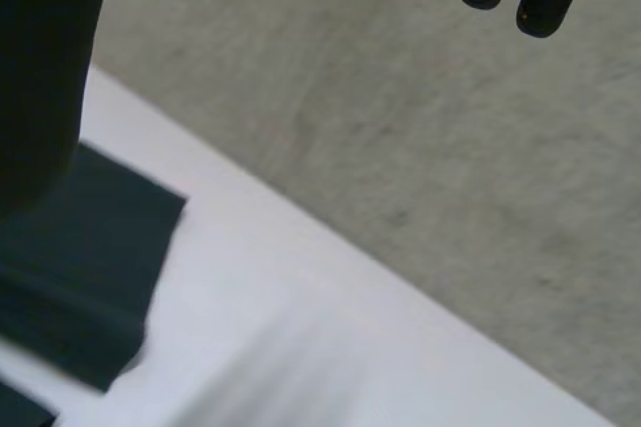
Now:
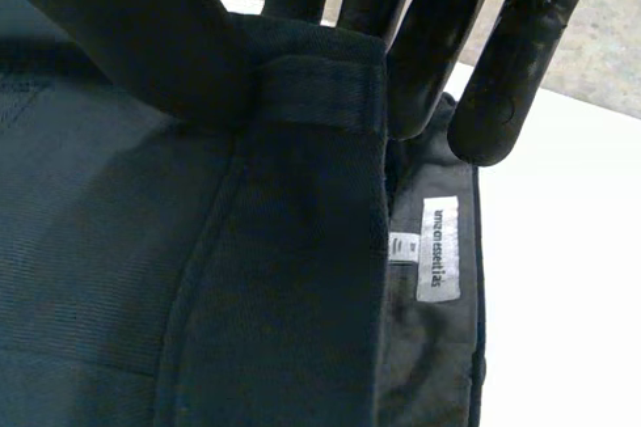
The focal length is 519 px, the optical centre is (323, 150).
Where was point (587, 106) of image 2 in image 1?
[435, 309]
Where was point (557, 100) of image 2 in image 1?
[411, 298]
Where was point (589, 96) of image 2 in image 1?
[441, 298]
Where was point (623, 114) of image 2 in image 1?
[462, 322]
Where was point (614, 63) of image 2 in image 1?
[464, 277]
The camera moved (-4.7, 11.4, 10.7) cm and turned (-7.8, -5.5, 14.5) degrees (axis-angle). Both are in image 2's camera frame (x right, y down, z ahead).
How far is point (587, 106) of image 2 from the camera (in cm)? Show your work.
Same point in image 1: (435, 309)
Lens distortion: small
With the camera's turn undone = (435, 309) rotated by (7.8, 5.5, -14.5) degrees = (512, 199)
Disparity in y = 199 - 106 = 93 px
Pixels from centre = 199 - 150 = 49 px
Depth = (focal length × move down - pixels from centre × move ahead) / disparity = (519 × 11.4 - 49 × 10.7) / 93 = (5916.6 - 524.3) / 93 = 5392.3 / 93 = 58.0 cm
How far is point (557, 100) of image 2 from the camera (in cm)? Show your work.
Same point in image 1: (411, 298)
Lens distortion: small
With the camera's turn undone = (411, 298) rotated by (7.8, 5.5, -14.5) degrees = (485, 195)
Disparity in y = 195 - 100 = 95 px
Pixels from centre = 195 - 150 = 45 px
Depth = (focal length × move down - pixels from centre × move ahead) / disparity = (519 × 11.4 - 45 × 10.7) / 95 = (5916.6 - 481.5) / 95 = 5435.1 / 95 = 57.2 cm
